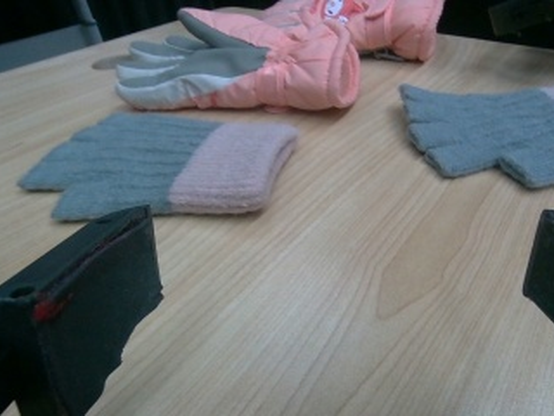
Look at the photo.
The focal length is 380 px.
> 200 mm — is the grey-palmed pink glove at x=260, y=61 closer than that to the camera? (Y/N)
N
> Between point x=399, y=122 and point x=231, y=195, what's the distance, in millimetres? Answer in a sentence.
The distance is about 141 mm.
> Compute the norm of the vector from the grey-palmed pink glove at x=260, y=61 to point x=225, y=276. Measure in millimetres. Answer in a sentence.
I get 177 mm.
